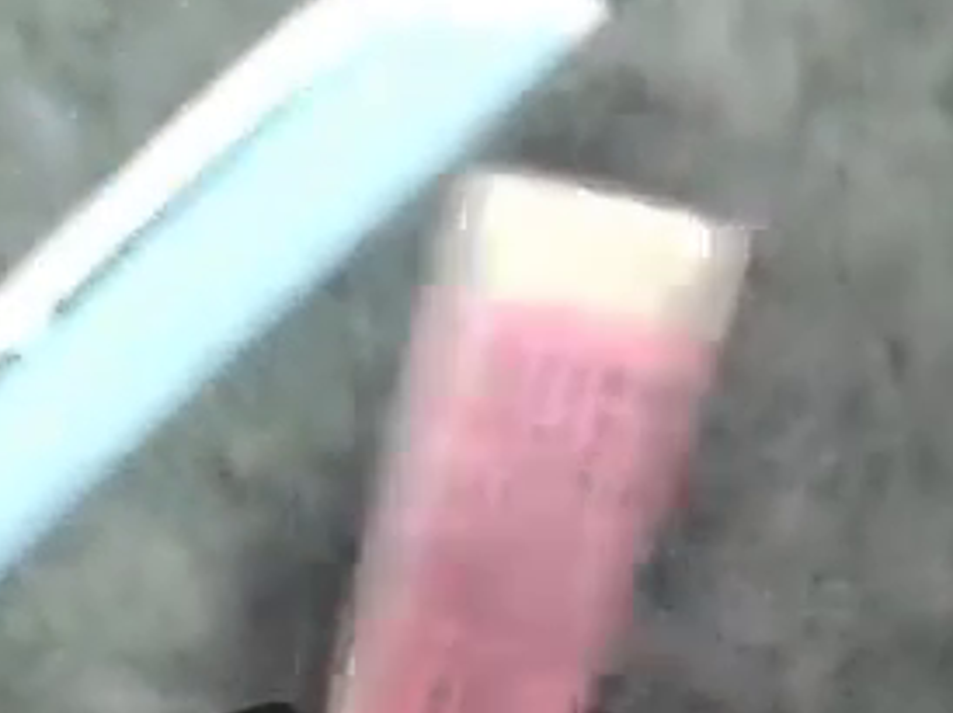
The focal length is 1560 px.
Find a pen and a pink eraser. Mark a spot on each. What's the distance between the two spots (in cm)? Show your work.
Pen: pixel (64, 457), depth ≈ 10.6 cm
Pink eraser: pixel (516, 544), depth ≈ 10.2 cm
Gap in the image plane ≈ 3.1 cm
Depth gap = 10.6 − 10.2 = 0.4 cm
Straight-line distance = √(gap in the image plane² + depth gap²) = √(3.1² + 0.4²) = 3.1 cm
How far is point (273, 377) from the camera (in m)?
0.11
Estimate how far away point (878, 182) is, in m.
0.11
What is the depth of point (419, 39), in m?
0.10
